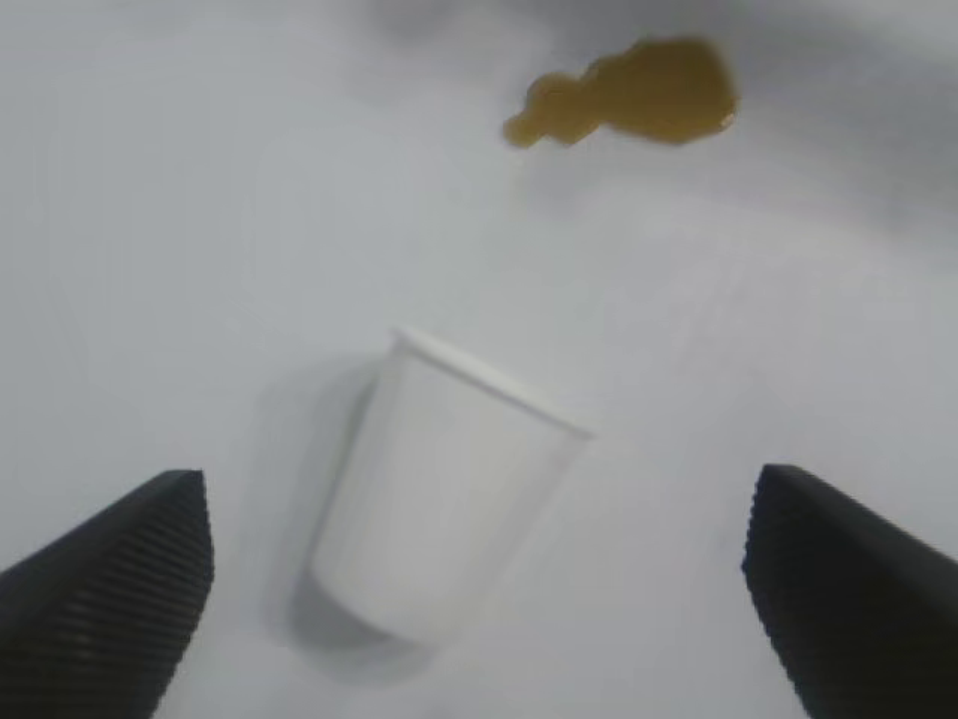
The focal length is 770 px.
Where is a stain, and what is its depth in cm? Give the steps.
Location: (666, 90)
Opposite edges: (527, 92), (733, 90)
Apparent span = √((733 - 527)² + (92 - 90)²) = 206 px
True span ≈ 7.4 cm
Distance from the camera = focal length × true span / apparent span = 770 × 7.4 / 206 = 27.7 cm
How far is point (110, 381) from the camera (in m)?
0.264
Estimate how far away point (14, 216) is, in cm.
27.4
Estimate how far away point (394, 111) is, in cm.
28.0
